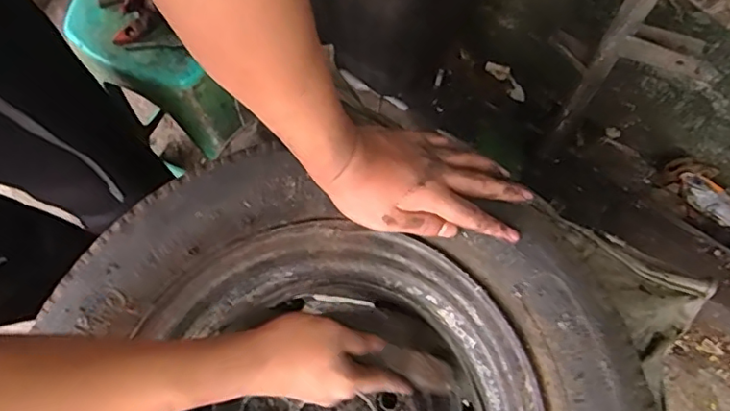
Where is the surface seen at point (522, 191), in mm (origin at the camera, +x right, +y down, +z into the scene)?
(127, -11, 466)

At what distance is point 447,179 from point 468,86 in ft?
2.423

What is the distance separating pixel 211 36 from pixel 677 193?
101.0cm

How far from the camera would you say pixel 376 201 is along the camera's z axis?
1.446 feet

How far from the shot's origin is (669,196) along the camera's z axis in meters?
1.073

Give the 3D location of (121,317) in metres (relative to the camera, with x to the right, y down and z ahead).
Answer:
(-0.191, 0.088, 0.460)

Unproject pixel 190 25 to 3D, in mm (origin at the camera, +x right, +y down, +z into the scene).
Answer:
(-94, -97, 317)

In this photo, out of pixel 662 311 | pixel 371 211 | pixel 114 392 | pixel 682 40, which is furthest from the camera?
pixel 682 40

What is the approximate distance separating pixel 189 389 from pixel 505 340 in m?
0.237

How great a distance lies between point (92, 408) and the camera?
345 mm

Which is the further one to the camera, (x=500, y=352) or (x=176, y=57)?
(x=176, y=57)

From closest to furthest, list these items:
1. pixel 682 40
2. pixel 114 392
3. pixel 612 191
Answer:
1. pixel 114 392
2. pixel 682 40
3. pixel 612 191

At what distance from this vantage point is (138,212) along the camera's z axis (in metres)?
0.490

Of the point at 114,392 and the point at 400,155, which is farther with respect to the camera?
the point at 400,155

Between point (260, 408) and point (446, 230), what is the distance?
0.255 m

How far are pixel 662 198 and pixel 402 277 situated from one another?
787 millimetres

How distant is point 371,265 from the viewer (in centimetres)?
50.3

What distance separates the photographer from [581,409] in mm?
417

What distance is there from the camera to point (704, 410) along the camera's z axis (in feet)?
3.269

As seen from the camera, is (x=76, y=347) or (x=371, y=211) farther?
(x=371, y=211)

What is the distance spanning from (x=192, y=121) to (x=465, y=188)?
1.692 feet

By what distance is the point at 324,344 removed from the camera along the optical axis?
42.9 cm

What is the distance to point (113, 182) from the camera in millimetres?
607
